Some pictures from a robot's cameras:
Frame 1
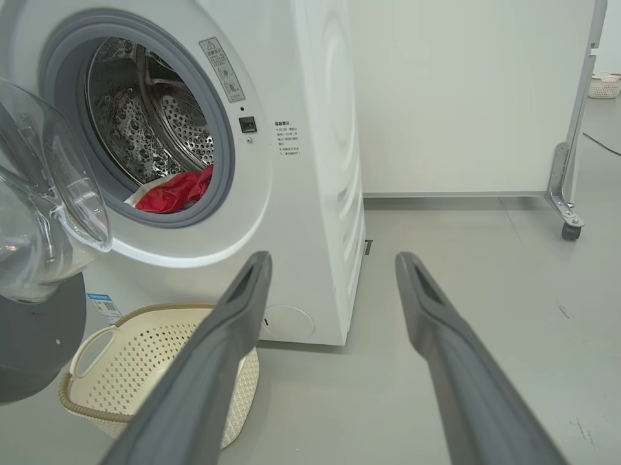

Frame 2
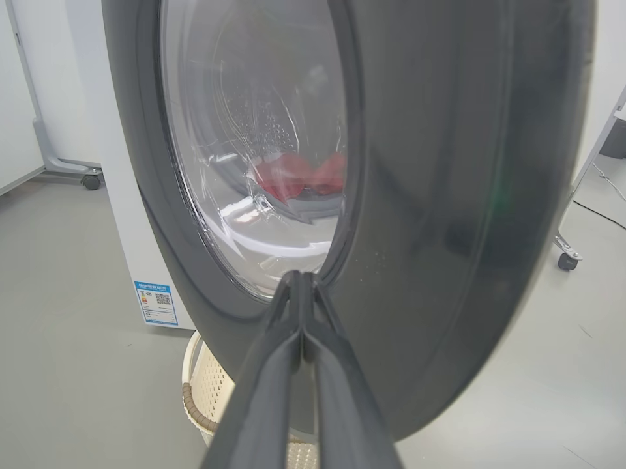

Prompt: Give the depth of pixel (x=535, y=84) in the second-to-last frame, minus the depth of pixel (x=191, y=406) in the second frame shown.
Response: 19.0 inches

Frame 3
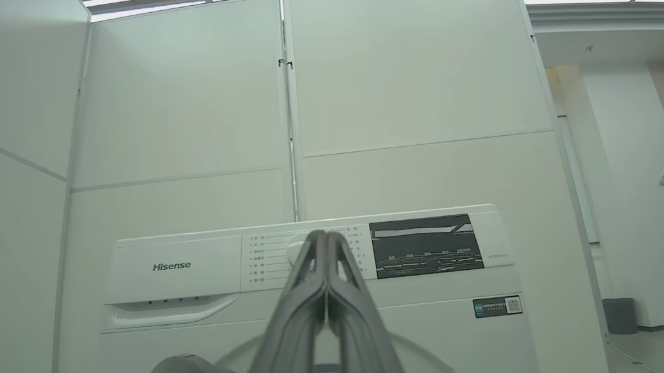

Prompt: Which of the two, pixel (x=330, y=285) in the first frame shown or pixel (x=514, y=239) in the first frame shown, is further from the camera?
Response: pixel (x=514, y=239) in the first frame shown

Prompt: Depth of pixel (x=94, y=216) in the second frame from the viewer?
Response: roughly 38.7 inches

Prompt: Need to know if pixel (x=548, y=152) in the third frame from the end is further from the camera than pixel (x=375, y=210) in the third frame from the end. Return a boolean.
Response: false

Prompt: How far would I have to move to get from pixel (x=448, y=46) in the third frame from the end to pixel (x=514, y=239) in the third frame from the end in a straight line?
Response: roughly 22.0 inches

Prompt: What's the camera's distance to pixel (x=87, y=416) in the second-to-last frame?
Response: roughly 18.7 inches

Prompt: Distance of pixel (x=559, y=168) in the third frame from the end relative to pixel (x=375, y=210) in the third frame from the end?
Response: roughly 22.5 inches

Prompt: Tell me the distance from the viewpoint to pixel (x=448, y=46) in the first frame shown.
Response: roughly 33.1 inches

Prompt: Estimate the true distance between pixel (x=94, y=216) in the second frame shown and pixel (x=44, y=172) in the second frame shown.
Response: roughly 15.0 inches

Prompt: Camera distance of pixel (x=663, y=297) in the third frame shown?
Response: roughly 99.2 inches

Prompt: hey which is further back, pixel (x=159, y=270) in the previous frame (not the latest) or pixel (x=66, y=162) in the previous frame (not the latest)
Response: pixel (x=66, y=162) in the previous frame (not the latest)

